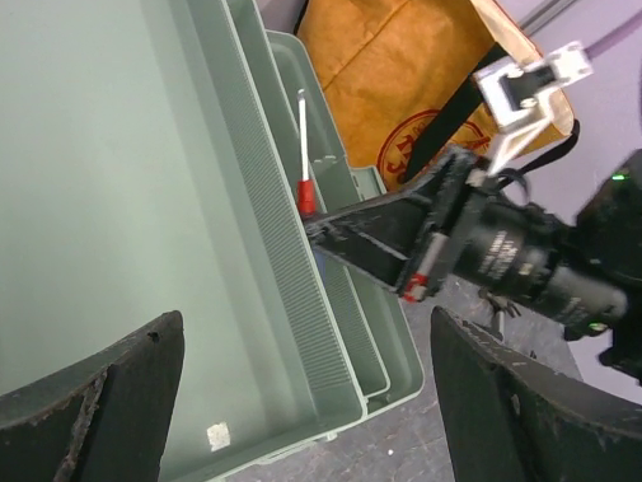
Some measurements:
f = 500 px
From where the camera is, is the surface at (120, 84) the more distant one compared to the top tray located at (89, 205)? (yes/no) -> yes
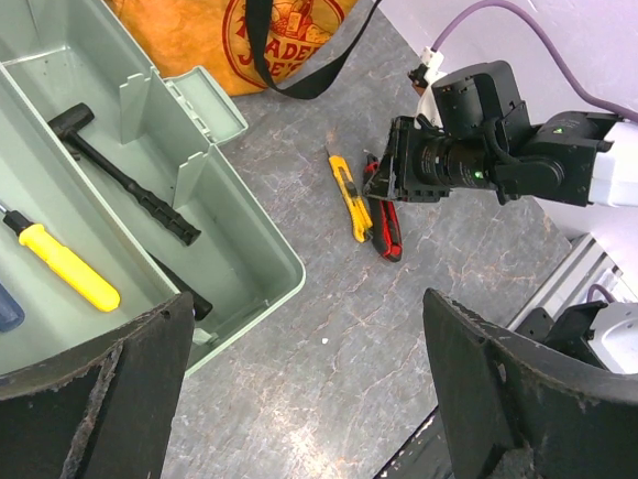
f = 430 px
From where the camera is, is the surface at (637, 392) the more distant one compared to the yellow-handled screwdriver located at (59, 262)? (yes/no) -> no
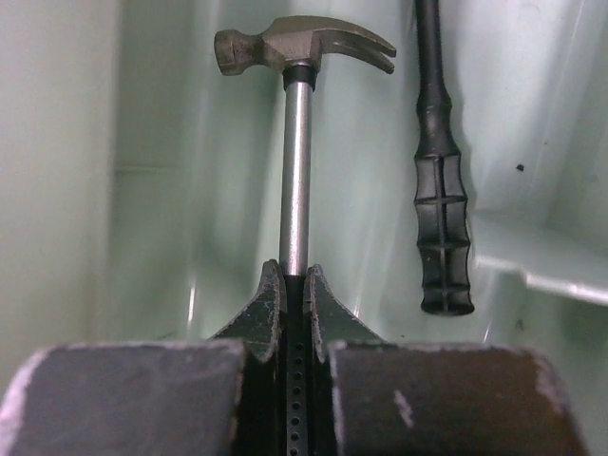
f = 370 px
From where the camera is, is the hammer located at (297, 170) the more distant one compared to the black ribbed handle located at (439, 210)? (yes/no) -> no
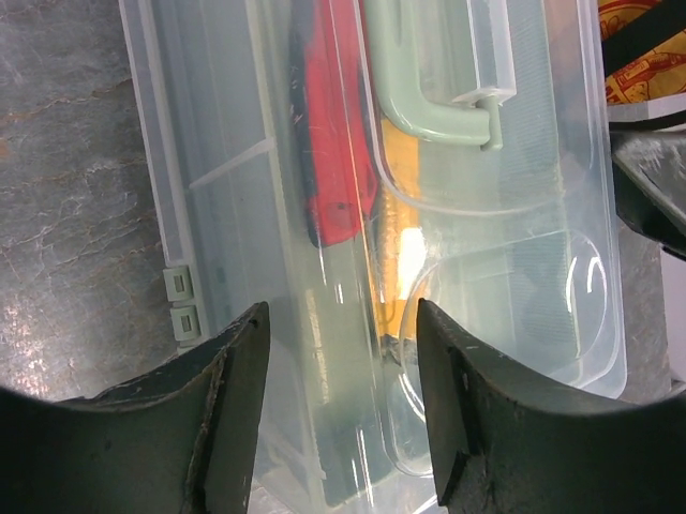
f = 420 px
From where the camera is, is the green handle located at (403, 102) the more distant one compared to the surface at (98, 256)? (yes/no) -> no
